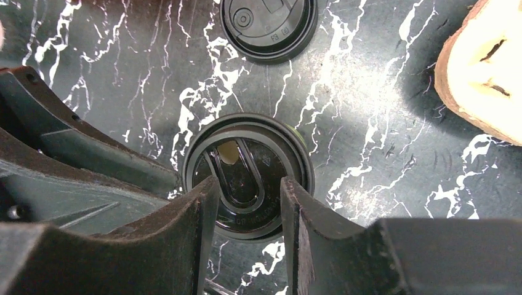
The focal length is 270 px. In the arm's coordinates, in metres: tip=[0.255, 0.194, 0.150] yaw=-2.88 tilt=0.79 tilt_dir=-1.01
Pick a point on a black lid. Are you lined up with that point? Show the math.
Black lid: at (269, 26)
Spot straight below the gripper: (253, 177)
Offset right in the picture ≈ -0.011 m, ignoring height (the point only appears right of the landing spot because of the viewpoint)
Offset up in the picture ≈ 0.113 m
Picture right, in the arm's axes = (cos(yaw), sin(yaw)) = (cos(-2.88), sin(-2.88)) = (-0.966, -0.259)
Picture up, in the arm's axes = (-sin(yaw), cos(yaw)) = (0.259, -0.966)
Move = offset right * picture right + offset up * picture up = -0.011 * (-0.966, -0.259) + 0.113 * (0.259, -0.966) = (0.040, -0.106) m
Goal = tip + move = (0.255, 0.194) + (0.040, -0.106) = (0.295, 0.088) m
Distance to move = sqrt(0.040^2 + (-0.106)^2) = 0.113 m
Lined up (within 0.02 m)? 0.113 >= 0.02, so no
